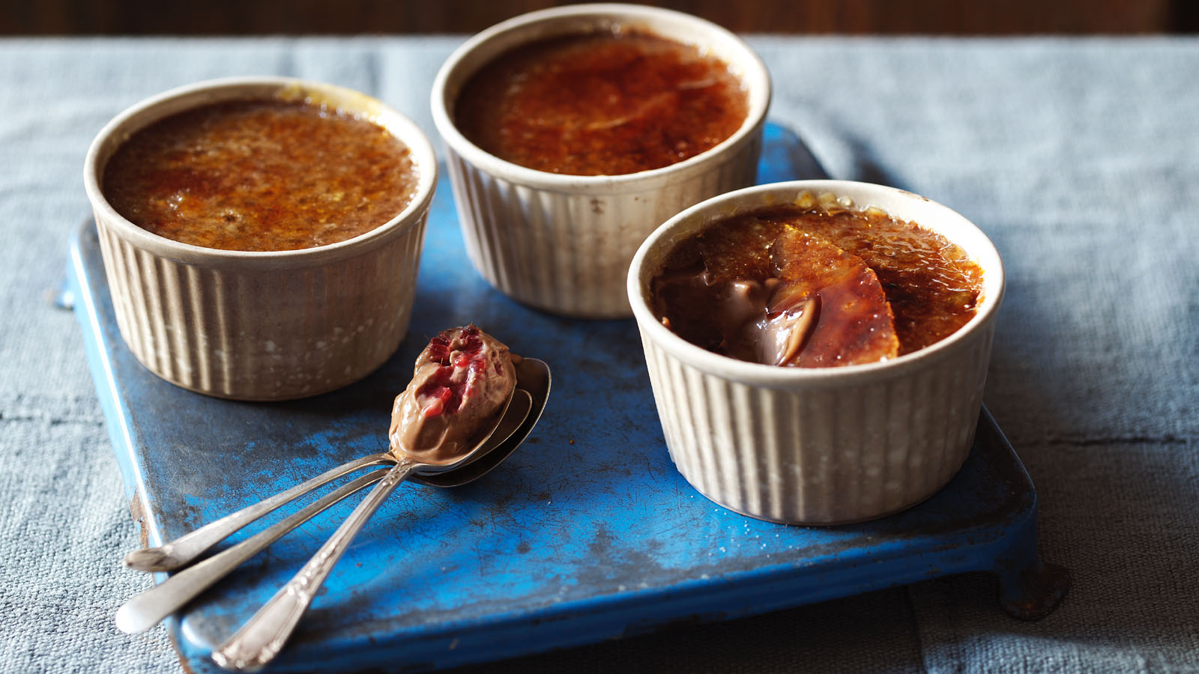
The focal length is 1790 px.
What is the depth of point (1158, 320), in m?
0.57
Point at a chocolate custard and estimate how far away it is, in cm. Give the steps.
Position in the image: (817, 288)
Endpoints: (651, 288), (980, 285)
Size in pixels = sqrt((980 - 651)**2 + (288 - 285)**2) = 329 px
Actual size ~ 8.4 cm
Depth = focal length * actual size / size in pixels = 1790 * 8.4 / 329 = 45.7 cm
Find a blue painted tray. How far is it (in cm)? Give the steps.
Position in the image: (521, 514)
Endpoints: (119, 457), (1061, 580)
Size in pixels = sqrt((1061 - 119)**2 + (580 - 457)**2) = 950 px
Actual size ~ 24.1 cm
Depth = focal length * actual size / size in pixels = 1790 * 24.1 / 950 = 45.4 cm
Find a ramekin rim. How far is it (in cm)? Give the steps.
Position in the image: (802, 373)
Endpoints: (629, 301), (1000, 305)
Size in pixels = sqrt((1000 - 629)**2 + (305 - 301)**2) = 371 px
Actual size ~ 8.8 cm
Depth = focal length * actual size / size in pixels = 1790 * 8.8 / 371 = 42.5 cm
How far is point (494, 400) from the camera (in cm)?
46.7
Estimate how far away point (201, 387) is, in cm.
49.8
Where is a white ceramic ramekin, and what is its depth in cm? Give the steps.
Position in the image: (825, 407)
Endpoints: (656, 396), (983, 382)
Size in pixels = sqrt((983 - 656)**2 + (396 - 382)**2) = 327 px
Actual size ~ 8.1 cm
Depth = focal length * actual size / size in pixels = 1790 * 8.1 / 327 = 44.3 cm
